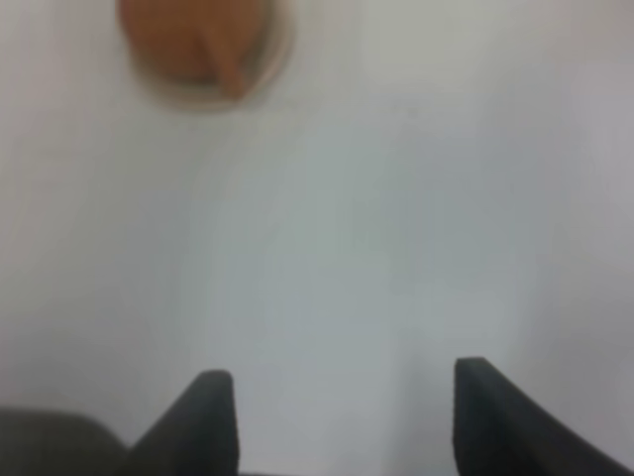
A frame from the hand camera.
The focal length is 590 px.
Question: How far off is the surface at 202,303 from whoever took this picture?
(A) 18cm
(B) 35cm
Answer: (B)

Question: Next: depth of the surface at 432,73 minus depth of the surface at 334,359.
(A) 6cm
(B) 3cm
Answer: (A)

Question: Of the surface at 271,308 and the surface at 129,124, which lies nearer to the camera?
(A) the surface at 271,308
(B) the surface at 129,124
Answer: (A)

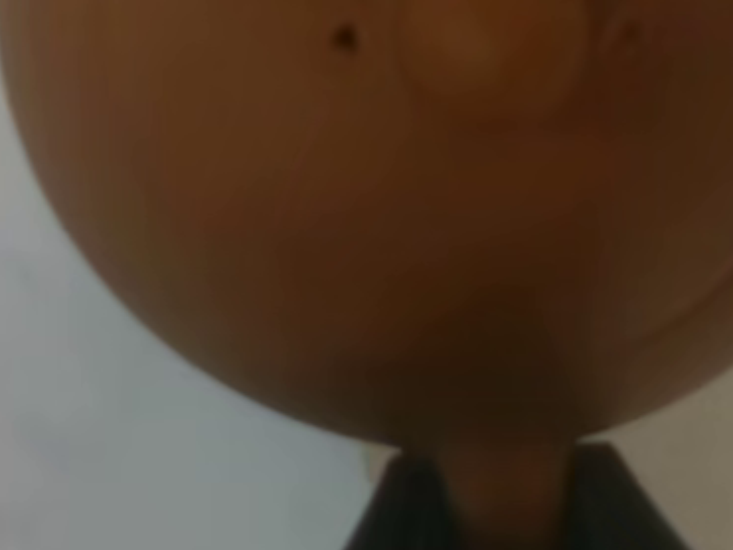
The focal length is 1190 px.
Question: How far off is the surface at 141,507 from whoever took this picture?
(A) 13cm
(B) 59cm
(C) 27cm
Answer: (C)

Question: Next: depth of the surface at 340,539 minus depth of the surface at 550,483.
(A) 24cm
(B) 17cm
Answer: (B)

